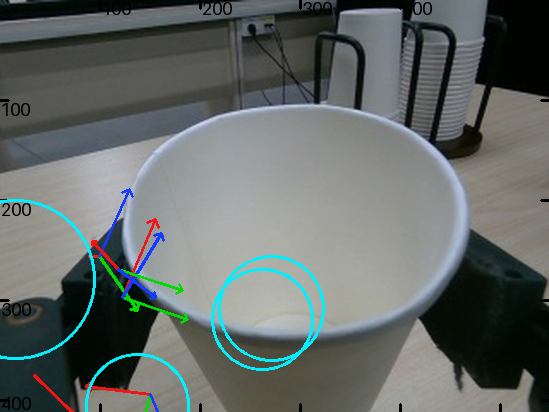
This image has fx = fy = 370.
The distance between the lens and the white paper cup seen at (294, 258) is 0.12 m.
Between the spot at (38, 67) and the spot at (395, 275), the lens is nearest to the spot at (395, 275).
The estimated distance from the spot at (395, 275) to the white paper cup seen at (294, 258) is 0.04 m.
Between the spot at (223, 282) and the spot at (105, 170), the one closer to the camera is the spot at (223, 282).
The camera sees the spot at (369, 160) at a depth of 0.09 m.
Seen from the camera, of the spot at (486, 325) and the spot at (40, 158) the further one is the spot at (40, 158).
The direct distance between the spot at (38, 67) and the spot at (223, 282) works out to 1.62 m.
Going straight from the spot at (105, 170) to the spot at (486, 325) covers 0.41 m.
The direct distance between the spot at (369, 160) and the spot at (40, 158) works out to 2.19 m.
